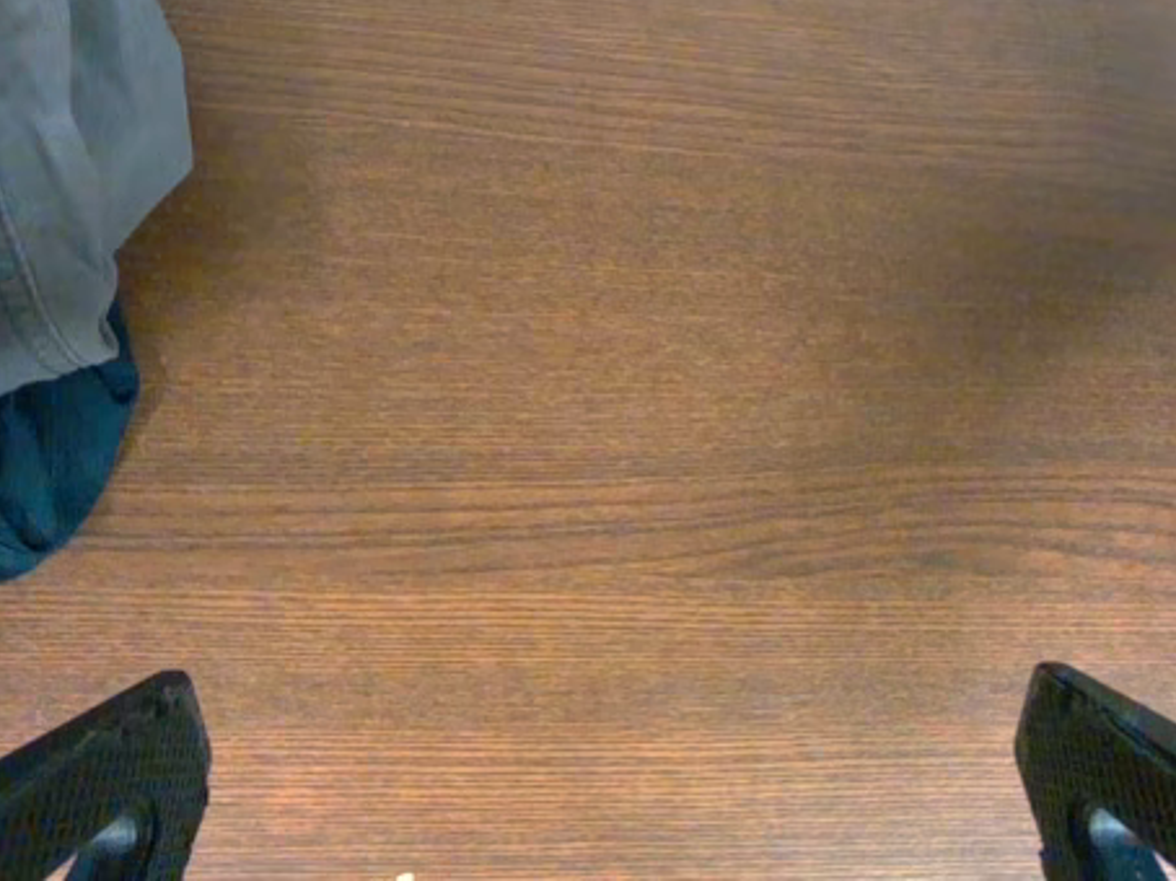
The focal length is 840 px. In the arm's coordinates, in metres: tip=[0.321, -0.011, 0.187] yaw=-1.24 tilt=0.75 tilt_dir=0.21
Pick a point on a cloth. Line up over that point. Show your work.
Cloth: at (14, 50)
Where the gripper would land: (551, 680)
Error right in the picture ≈ -0.160 m
Error up in the picture ≈ 0.169 m
Picture right, in the arm's axes = (cos(yaw), sin(yaw)) = (cos(-1.24), sin(-1.24)) = (0.325, -0.946)
Picture up, in the arm's axes = (-sin(yaw), cos(yaw)) = (0.946, 0.325)
Move = error right × picture right + error up × picture up = -0.160 × (0.325, -0.946) + 0.169 × (0.946, 0.325) = (0.108, 0.206) m
Goal = tip + move = (0.321, -0.011) + (0.108, 0.206) = (0.429, 0.195) m
Length of the move = √(0.108² + 0.206²) = 0.233 m
Lined up already (within 0.02 m)? 0.233 ≥ 0.02, so no
